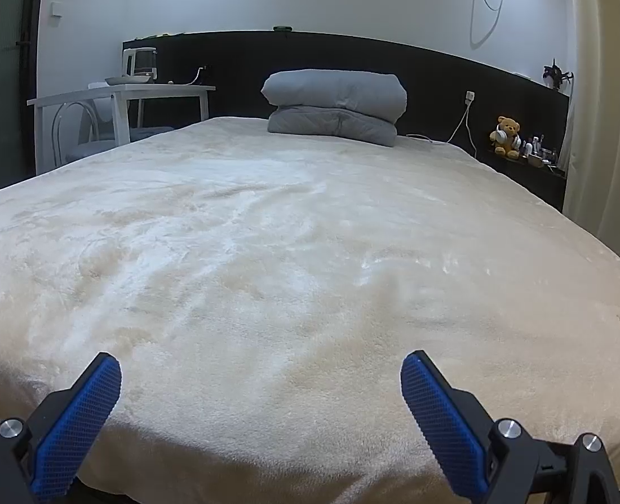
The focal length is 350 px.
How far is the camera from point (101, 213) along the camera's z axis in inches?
17.07

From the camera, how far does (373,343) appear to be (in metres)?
0.287

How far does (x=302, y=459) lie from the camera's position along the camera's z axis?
0.211 meters

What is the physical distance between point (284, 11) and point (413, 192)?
172.7 centimetres

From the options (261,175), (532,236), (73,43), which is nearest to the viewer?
(532,236)

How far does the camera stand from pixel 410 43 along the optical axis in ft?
5.820

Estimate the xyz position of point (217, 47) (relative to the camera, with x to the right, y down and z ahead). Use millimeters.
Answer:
(-530, -1282, 1831)

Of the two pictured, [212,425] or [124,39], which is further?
[124,39]

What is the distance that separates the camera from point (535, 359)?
27.7 cm

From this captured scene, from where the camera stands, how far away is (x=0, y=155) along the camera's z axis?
3.479ft

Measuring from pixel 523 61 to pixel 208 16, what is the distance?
207.9 cm

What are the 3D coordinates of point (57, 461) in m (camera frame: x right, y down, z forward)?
(-0.057, 0.050, 0.053)

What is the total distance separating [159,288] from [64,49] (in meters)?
1.913

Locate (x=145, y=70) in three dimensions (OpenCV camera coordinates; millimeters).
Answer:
(-853, -1006, 1540)

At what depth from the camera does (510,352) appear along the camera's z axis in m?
0.287

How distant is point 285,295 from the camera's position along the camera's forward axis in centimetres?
32.8

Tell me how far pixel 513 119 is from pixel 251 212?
208.8 cm

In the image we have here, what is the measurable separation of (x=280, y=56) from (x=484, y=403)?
2.077 m

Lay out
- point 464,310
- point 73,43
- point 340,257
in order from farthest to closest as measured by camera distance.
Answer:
point 73,43, point 340,257, point 464,310

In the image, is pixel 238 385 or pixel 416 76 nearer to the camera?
pixel 238 385

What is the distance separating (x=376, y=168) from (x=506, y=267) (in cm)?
55.1

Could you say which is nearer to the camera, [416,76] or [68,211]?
[68,211]

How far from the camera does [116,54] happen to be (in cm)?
177.7
